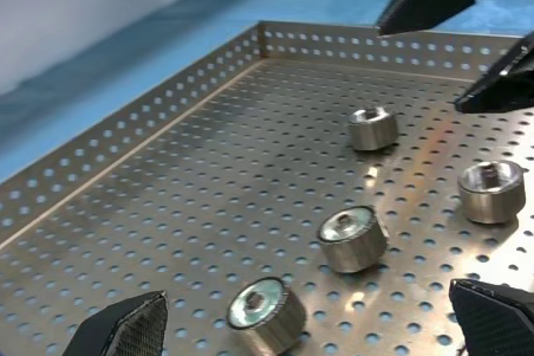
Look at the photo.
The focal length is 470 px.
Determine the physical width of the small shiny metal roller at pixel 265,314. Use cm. 3.4 cm
